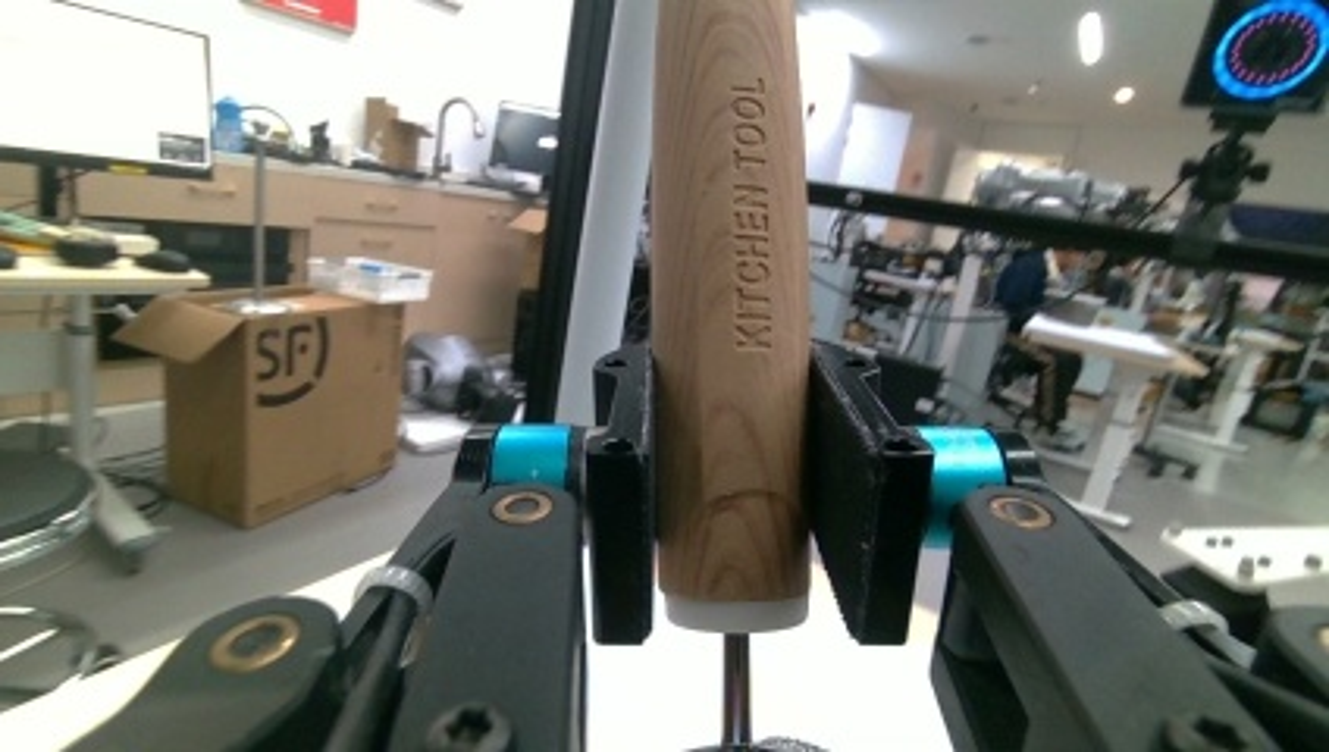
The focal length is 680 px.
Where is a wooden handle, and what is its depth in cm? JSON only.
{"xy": [725, 161], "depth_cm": 9.7}
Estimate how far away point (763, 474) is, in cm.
9.4
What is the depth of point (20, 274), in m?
1.158
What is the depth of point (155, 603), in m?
1.350
